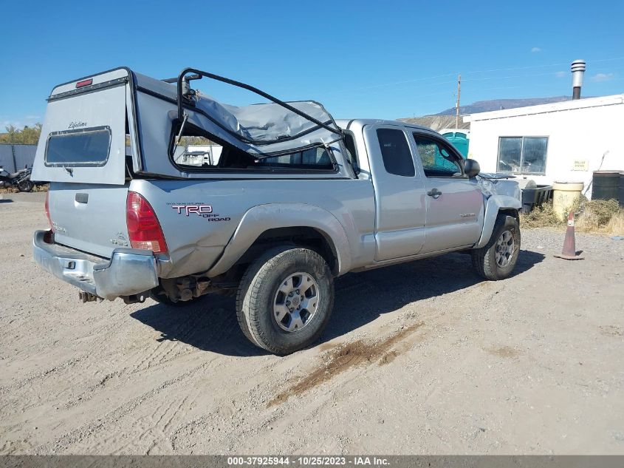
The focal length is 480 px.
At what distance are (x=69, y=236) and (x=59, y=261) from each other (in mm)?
343

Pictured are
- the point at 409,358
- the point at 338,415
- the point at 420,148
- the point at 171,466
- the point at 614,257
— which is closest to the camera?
the point at 171,466

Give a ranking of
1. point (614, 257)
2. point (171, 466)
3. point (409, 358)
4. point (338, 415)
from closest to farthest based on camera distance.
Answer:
point (171, 466)
point (338, 415)
point (409, 358)
point (614, 257)

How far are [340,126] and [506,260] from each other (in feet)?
10.8

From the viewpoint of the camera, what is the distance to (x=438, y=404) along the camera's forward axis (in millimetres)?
3350

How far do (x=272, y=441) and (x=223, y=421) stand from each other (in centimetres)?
42

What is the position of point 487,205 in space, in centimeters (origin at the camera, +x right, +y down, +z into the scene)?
(224, -37, 615)

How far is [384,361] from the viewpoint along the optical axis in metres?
4.02

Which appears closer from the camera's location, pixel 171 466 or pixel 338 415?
pixel 171 466

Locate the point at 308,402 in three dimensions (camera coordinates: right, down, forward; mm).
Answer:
(-26, 1187, 3404)

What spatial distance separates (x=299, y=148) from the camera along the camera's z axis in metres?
4.52

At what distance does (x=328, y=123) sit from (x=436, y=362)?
2.45 m

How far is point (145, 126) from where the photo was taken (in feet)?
11.1

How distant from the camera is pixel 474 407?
3.31 meters

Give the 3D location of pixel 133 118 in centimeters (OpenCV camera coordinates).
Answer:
(-124, -80, 335)

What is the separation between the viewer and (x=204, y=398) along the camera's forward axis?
3494 mm

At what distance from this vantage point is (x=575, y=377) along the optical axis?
3.71 m

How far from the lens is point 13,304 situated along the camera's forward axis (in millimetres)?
5406

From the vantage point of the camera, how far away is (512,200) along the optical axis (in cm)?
662

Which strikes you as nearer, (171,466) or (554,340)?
(171,466)

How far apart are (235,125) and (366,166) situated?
1358 millimetres

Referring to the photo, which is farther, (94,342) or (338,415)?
(94,342)

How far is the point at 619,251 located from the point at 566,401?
6.49 metres
